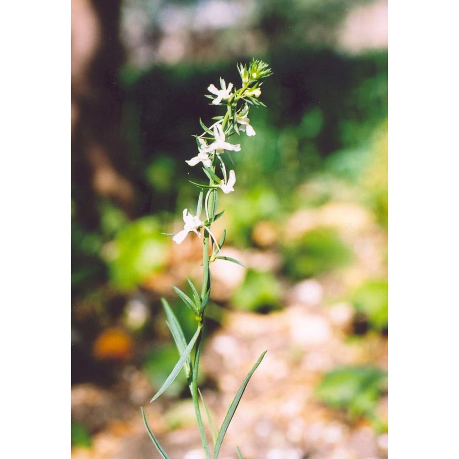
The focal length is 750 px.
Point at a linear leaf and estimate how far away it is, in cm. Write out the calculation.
Position in the image: (176, 333)
Endpoints: (163, 298), (189, 374)
Size in the image = √((189 - 163)² + (374 - 298)²) = 80 px
Physical size ≈ 3.5 cm
Depth = focal length × physical size / size in the image = 750 × 3.5 / 80 = 32.8 cm
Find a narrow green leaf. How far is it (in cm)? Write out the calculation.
Position in the image: (233, 407)
Endpoints: (213, 458), (265, 350)
Size in the image = √((265 - 213)² + (458 - 350)²) = 120 px
Physical size ≈ 5.0 cm
Depth = focal length × physical size / size in the image = 750 × 5.0 / 120 = 31.2 cm
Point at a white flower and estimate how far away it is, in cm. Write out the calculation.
Position in the image: (221, 142)
Endpoints: (213, 135), (239, 151)
Size in the image = √((239 - 213)² + (151 - 135)²) = 31 px
Physical size ≈ 1.2 cm
Depth = focal length × physical size / size in the image = 750 × 1.2 / 31 = 29.0 cm
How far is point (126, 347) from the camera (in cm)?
42.0
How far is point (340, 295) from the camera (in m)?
0.423
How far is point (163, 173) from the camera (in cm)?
42.8
